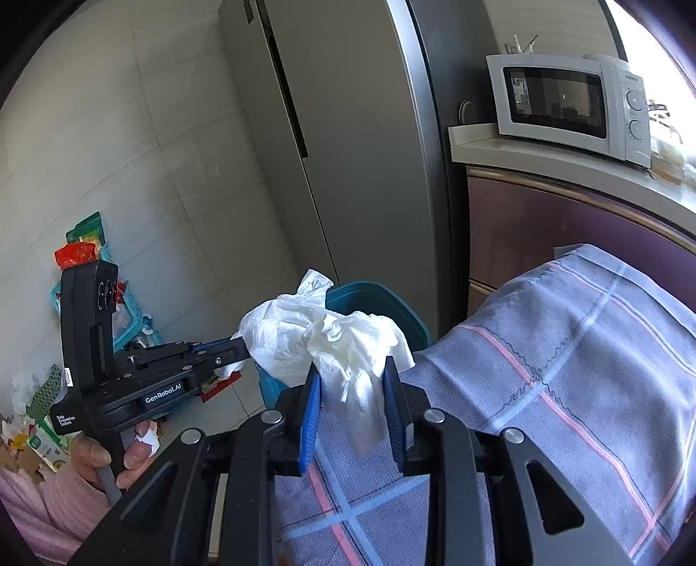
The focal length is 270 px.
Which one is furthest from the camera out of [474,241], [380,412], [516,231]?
[474,241]

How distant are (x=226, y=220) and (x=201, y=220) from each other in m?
0.131

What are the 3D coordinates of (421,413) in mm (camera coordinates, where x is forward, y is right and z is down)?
(81, 24, 37)

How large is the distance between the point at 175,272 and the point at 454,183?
1.197 metres

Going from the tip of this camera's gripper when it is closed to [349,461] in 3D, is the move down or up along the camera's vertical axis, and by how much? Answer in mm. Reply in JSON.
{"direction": "down", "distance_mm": 65}

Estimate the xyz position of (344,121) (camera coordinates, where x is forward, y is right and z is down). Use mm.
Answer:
(587, -14, -476)

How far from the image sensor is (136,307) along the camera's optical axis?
2.980 ft

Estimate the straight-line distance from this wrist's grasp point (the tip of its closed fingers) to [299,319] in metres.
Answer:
0.041

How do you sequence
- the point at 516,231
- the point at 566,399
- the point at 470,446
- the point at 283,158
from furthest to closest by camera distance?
1. the point at 283,158
2. the point at 516,231
3. the point at 566,399
4. the point at 470,446

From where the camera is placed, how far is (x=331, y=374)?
106mm

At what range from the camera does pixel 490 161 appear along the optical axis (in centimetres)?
45.9

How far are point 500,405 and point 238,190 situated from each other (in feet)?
4.290

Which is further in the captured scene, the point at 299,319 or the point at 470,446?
the point at 299,319

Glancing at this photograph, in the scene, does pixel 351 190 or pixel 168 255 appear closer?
pixel 351 190

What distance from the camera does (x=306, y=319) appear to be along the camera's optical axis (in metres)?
0.140

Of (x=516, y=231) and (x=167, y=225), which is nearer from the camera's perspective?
(x=516, y=231)

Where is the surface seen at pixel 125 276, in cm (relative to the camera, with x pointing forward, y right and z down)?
(89.7, -102.3, -11.7)

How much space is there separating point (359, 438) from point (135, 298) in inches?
52.13

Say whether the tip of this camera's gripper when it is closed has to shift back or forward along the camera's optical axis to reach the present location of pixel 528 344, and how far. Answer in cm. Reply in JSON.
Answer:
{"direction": "forward", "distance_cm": 4.8}

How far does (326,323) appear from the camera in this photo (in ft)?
0.401

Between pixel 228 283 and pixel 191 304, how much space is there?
0.750ft

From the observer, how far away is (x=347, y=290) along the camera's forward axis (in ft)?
1.315

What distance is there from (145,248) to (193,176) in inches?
15.44

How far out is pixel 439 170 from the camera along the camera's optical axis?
0.537 metres

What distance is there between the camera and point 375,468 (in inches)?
5.60

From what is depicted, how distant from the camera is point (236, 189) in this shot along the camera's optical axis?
1.113 meters

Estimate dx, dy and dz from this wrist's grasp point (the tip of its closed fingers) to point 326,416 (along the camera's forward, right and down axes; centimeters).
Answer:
(5.0, -1.8, 4.6)
